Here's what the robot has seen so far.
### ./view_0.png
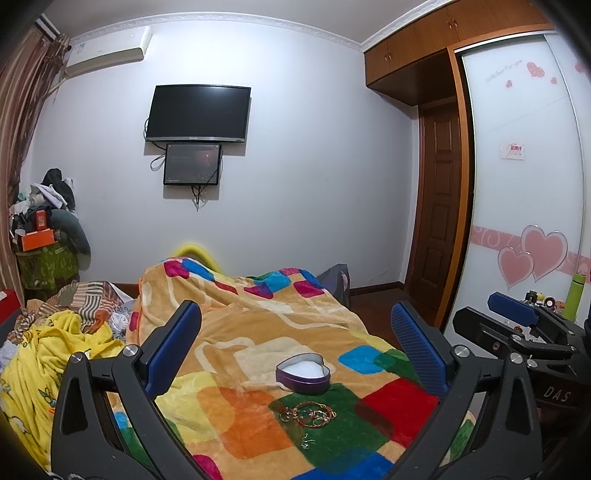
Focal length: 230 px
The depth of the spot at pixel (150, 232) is 5 ft.
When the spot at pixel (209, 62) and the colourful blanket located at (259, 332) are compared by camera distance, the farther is the spot at pixel (209, 62).
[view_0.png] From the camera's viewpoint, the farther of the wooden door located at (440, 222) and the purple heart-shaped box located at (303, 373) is the wooden door.
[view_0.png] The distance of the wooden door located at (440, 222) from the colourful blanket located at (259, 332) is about 6 ft.
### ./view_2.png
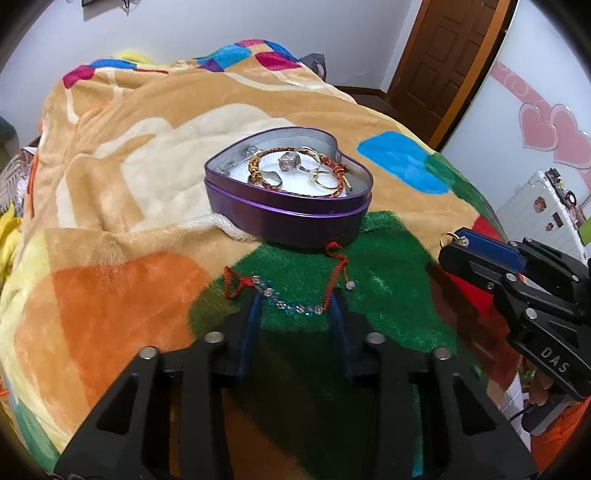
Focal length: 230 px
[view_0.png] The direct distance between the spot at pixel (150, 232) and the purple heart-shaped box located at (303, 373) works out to 5 ft.
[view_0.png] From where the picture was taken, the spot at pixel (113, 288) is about 3 ft away.
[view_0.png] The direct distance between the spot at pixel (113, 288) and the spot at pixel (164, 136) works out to 3 ft.
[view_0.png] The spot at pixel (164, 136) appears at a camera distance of 4 ft.
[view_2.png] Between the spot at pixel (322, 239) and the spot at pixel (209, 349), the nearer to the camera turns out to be the spot at pixel (209, 349).
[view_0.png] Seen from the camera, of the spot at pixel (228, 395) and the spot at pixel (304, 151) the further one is the spot at pixel (304, 151).
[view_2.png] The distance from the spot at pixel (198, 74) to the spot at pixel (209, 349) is 1 ft.
